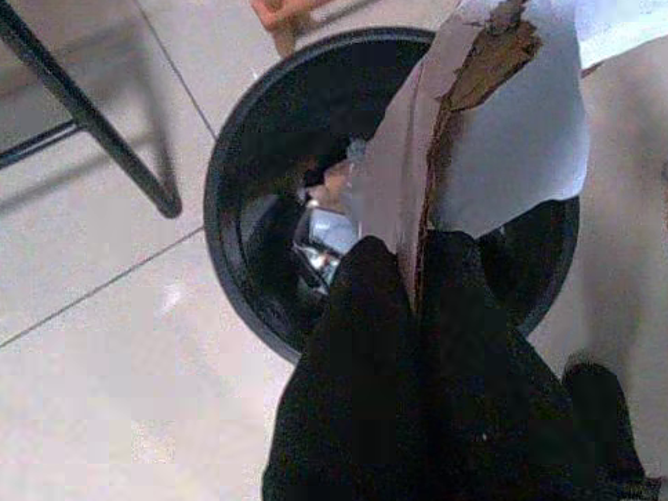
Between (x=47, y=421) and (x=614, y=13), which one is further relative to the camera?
(x=47, y=421)

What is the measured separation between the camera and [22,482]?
617 millimetres

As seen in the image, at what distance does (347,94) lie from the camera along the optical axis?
0.472 meters

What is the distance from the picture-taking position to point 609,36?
11.3 cm

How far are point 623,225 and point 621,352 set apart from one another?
0.139m

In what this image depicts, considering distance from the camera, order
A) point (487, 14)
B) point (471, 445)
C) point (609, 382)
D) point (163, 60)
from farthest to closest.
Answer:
point (163, 60), point (609, 382), point (487, 14), point (471, 445)

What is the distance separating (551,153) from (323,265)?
45.1 cm

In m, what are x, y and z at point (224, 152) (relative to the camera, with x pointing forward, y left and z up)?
(0.392, 0.077, 0.068)

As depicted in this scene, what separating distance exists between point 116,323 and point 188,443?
0.499ft

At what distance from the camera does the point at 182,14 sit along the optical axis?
0.680 m

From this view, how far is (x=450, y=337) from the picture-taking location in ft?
0.221

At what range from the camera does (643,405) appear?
582 millimetres

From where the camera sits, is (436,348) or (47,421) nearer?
(436,348)

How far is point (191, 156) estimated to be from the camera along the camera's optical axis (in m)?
0.650

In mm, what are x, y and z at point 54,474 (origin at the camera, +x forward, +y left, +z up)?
(615, 296, -237)

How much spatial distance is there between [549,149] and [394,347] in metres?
0.067

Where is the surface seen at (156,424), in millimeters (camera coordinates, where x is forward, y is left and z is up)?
(614, 189, -186)

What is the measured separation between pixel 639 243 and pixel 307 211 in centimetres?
37.0

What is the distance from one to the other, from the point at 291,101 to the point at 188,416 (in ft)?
1.193

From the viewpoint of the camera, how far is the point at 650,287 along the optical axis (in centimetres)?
59.9

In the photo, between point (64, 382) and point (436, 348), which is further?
point (64, 382)

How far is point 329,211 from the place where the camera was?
596 mm

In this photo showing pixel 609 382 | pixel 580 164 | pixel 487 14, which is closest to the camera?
pixel 487 14
